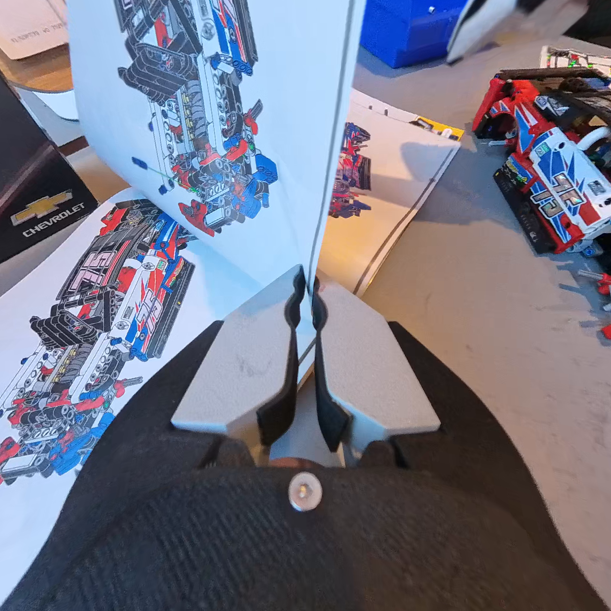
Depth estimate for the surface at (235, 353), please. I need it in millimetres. 84 millimetres
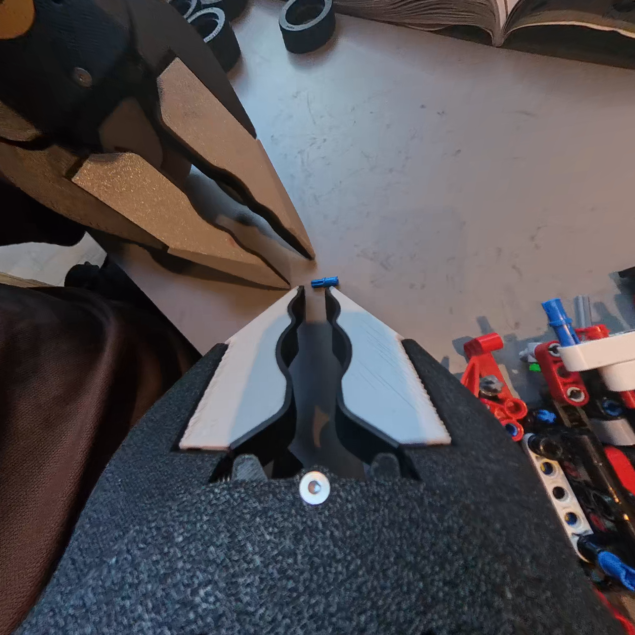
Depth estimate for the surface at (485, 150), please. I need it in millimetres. 154 millimetres
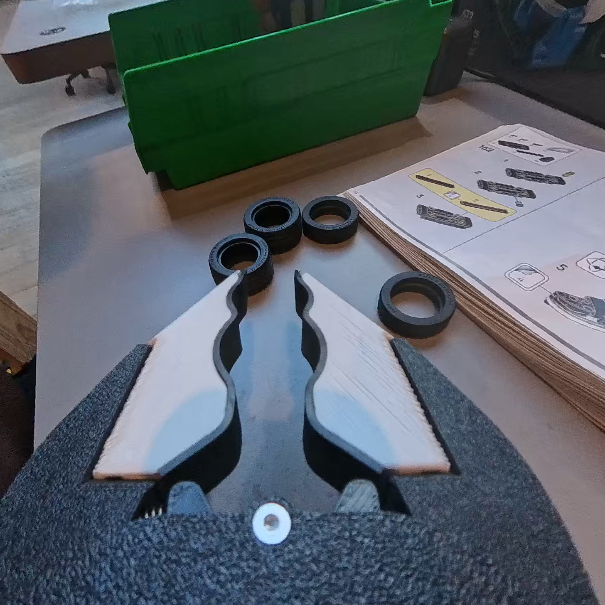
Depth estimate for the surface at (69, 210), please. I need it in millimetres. 308 millimetres
